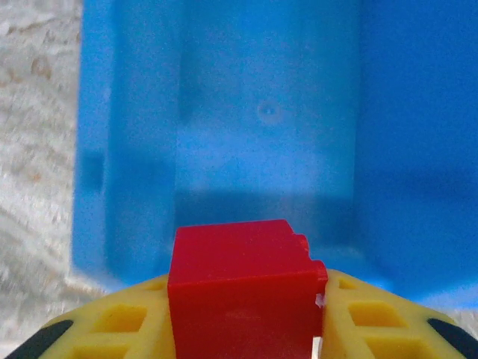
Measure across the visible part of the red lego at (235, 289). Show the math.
Real size ≈ 3.8 cm
Opposite edges: (168, 289), (324, 289)
Apparent size = 324 − 168 = 156 px
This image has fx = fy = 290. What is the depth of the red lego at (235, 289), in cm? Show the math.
Depth = focal length × real size ÷ apparent size = 290 × 3.8 ÷ 156 = 7.1 cm
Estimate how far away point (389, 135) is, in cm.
16.9
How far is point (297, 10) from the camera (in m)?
0.20
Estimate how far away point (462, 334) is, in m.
0.06
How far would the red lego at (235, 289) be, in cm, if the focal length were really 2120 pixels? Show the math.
Depth = focal length × real size ÷ apparent size = 2120 × 3.8 ÷ 156 = 51.6 cm
